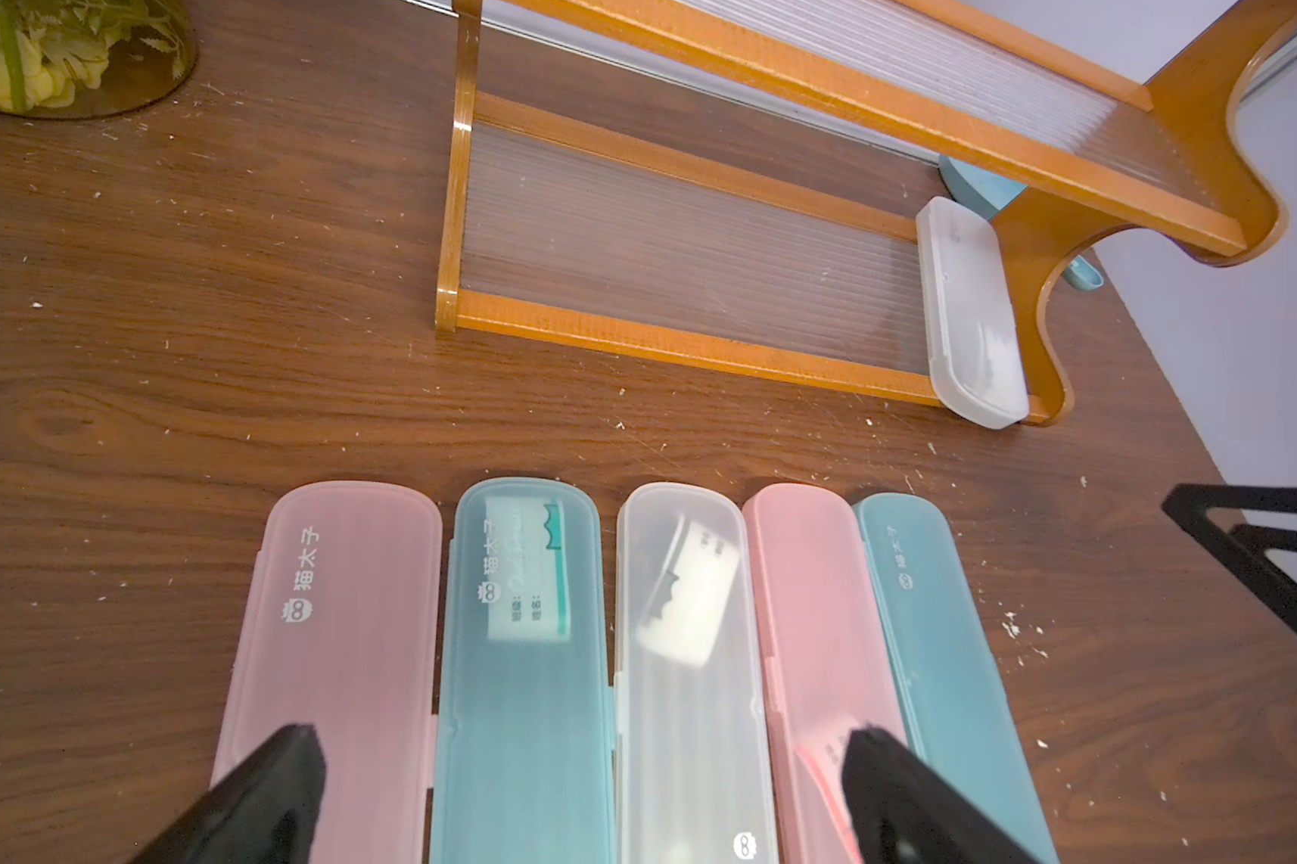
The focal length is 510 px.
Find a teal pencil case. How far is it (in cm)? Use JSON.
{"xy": [524, 720], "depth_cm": 22.2}
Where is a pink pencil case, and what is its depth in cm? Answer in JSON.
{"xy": [337, 635], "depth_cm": 21.3}
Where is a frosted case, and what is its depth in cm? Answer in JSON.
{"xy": [696, 796], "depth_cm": 23.0}
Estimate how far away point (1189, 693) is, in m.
0.384
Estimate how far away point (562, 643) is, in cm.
24.0
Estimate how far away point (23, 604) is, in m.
0.201
